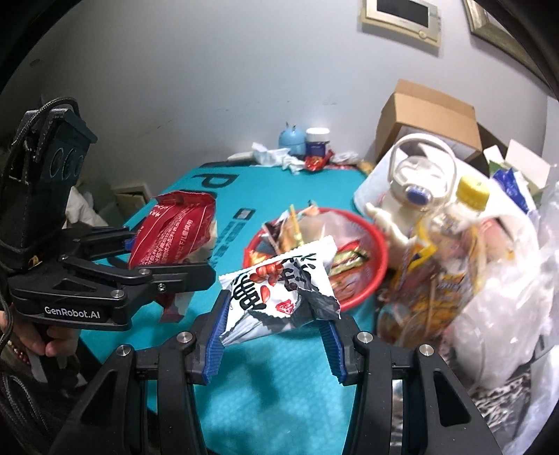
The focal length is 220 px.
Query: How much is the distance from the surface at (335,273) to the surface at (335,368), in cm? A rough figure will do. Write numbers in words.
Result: Fourteen centimetres.
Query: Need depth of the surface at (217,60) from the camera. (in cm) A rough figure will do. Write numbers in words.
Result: Fifty-one centimetres.
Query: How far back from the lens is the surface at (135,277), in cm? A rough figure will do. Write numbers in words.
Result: Nine centimetres.
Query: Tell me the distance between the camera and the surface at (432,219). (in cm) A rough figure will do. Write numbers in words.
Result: Fifteen centimetres.
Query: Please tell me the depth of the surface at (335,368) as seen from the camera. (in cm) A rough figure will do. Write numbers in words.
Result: Seven centimetres.
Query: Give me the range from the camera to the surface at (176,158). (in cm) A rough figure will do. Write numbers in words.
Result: Eighty-one centimetres.
